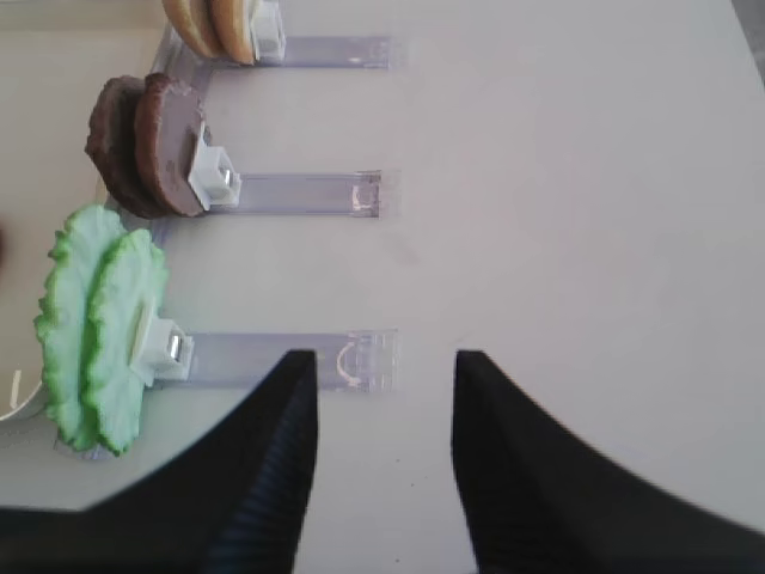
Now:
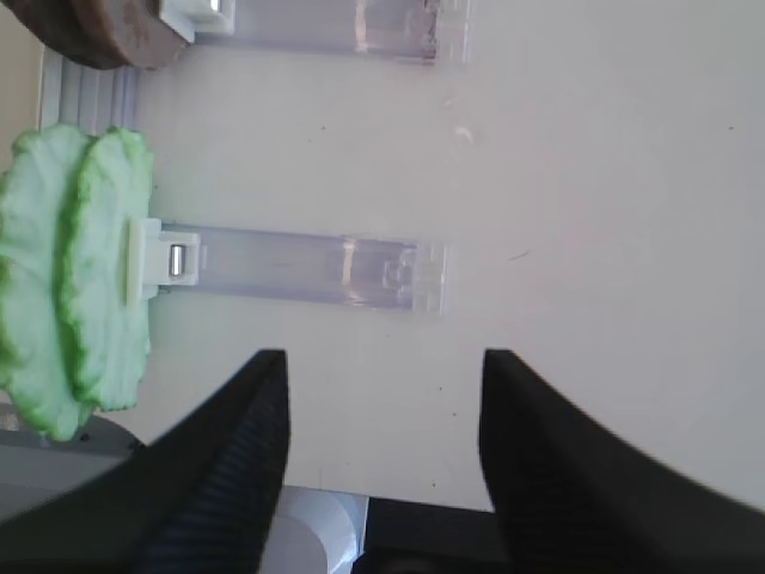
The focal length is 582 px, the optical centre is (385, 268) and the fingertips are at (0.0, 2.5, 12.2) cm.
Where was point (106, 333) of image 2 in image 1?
[110, 375]
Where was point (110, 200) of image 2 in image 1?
[135, 269]
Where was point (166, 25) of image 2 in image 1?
[191, 188]
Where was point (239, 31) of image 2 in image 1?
[242, 205]
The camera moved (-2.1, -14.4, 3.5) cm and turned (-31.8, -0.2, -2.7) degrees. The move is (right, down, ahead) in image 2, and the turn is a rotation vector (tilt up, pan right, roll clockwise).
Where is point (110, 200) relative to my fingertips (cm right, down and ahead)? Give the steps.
Match in image 1: (135, 269)
Lens distortion: small
Corrected for the turn = (135, 269) rotated by (31.8, 0.2, 2.7) degrees = (101, -106)
Shift in y = -106 - 200 = -306 px
Pixels from centre = -106 - 268 = -374 px
Depth = (focal length · move down - pixels from centre · move ahead) / shift = (582 · (-14.4) - (-374) · 3.5) / (-306) = (-8380.8 - (-1309)) / (-306) = -7071.8 / (-306) = 23.1 cm
Right of the camera = (x - centre x) · depth / focal length = (110 - 385) · 23.1 / 582 = -10.9 cm
Down from the camera = (y - centre y) · depth / focal length = (200 - 268) · 23.1 / 582 = -2.7 cm
From the fingertips = (right, down, depth) - fingertips = (-10.9, -2.7, 23.1) - (0.0, 2.5, 12.2) = (-10.9, -5.2, 10.9) cm
Between the fingers? no
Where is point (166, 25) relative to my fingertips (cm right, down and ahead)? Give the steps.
Match in image 1: (191, 188)
Lens distortion: small
Corrected for the turn = (191, 188) rotated by (31.8, 0.2, 2.7) degrees = (151, -227)
Shift in y = -227 - 25 = -252 px
Pixels from centre = -227 - 268 = -495 px
Depth = (focal length · move down - pixels from centre · move ahead) / shift = (582 · (-14.4) - (-495) · 3.5) / (-252) = (-8380.8 - (-1732.5)) / (-252) = -6648.3 / (-252) = 26.4 cm
Right of the camera ≈ -9.8 cm
Down from the camera ≈ -10.9 cm
From the fingertips = (right, down, depth) - fingertips = (-9.8, -10.9, 26.4) - (0.0, 2.5, 12.2) = (-9.8, -13.4, 14.2) cm
Between the fingers? no
